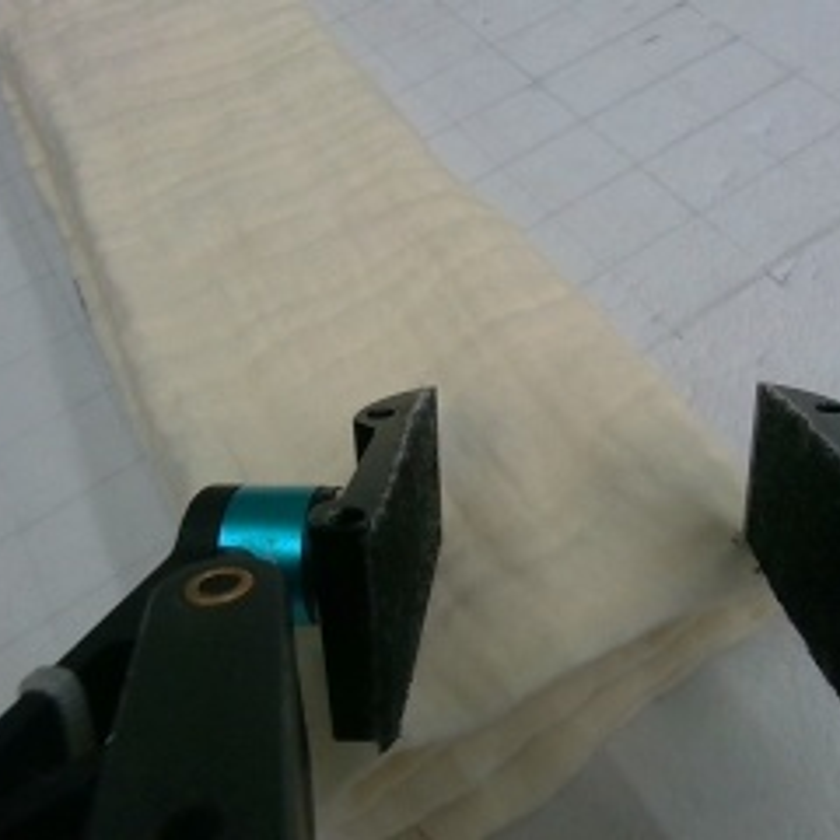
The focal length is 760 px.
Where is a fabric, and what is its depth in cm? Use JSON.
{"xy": [309, 285], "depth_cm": 15.0}
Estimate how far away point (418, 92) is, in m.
0.188
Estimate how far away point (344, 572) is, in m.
0.069
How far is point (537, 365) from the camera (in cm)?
12.8
